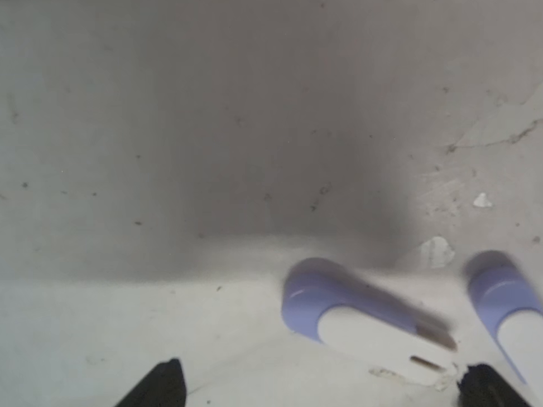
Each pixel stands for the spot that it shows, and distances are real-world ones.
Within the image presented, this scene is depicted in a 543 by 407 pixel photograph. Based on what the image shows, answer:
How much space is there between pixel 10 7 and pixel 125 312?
0.09 meters

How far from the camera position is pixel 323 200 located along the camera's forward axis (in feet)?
0.36

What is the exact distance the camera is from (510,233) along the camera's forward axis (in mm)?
106

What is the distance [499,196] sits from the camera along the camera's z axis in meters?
0.10

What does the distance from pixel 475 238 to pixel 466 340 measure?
3.8 centimetres

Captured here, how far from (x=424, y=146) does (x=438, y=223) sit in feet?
0.08

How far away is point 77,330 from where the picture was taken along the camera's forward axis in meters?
0.14

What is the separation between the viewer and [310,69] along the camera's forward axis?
0.09 meters

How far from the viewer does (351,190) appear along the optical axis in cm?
10.7

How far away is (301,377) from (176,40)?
0.363 ft

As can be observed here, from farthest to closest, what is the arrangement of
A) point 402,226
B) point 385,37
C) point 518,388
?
point 518,388, point 402,226, point 385,37

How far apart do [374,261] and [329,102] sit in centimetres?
4.9

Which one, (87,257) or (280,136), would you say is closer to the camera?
(280,136)

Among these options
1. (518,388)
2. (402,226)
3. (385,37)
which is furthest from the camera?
(518,388)

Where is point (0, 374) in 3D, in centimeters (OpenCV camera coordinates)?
(-9.2, 5.5, 15.2)

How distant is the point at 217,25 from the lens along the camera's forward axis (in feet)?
0.31

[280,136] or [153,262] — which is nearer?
[280,136]

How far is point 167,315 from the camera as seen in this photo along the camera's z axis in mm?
133

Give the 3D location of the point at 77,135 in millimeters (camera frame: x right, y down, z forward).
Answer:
(-51, -18, 110)

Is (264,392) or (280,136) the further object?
(264,392)

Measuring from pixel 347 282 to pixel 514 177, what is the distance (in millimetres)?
58

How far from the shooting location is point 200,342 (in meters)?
0.14

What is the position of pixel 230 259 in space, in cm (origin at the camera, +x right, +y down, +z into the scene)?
(-1.2, 1.6, 12.2)
